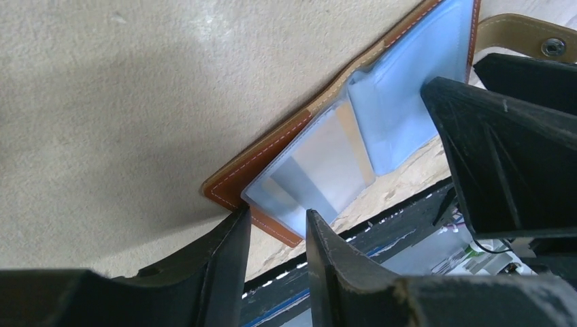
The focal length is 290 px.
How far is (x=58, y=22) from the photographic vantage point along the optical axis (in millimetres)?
67

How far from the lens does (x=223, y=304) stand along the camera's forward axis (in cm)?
9.1

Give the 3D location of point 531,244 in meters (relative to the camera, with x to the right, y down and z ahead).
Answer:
(0.107, 0.035, 0.130)

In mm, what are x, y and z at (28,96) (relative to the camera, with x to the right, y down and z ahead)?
(-67, -18, 73)

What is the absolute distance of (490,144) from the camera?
0.440ft

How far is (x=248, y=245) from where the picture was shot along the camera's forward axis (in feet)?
0.466

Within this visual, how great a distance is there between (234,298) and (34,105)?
0.285 feet

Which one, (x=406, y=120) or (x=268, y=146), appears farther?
(x=406, y=120)

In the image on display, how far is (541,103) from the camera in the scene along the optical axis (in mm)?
149

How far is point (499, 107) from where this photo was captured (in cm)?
12.7

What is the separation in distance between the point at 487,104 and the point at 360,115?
0.186 ft

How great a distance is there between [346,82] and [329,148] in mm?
34

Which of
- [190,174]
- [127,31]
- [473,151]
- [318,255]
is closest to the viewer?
[127,31]

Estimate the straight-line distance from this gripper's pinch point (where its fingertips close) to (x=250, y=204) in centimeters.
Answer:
1.5

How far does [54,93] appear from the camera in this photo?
0.075 m

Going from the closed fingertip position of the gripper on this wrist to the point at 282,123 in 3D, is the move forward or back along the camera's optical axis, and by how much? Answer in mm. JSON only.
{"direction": "back", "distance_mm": 21}

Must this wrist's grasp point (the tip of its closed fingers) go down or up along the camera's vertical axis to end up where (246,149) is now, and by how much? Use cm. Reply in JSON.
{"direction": "up", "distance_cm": 3.1}

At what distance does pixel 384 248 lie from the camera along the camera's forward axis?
0.336 m

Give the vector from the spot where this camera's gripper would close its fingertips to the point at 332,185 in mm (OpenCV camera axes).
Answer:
(31, -13, 23)

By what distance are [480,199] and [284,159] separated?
9.8 centimetres

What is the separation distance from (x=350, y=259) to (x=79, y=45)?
90mm

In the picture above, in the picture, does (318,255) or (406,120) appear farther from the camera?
(406,120)

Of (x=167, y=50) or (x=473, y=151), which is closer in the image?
(x=167, y=50)

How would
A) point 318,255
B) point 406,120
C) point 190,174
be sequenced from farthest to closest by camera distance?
point 406,120 > point 190,174 > point 318,255

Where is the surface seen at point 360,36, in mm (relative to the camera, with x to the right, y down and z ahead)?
(27, -53, 119)

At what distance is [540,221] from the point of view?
0.123m
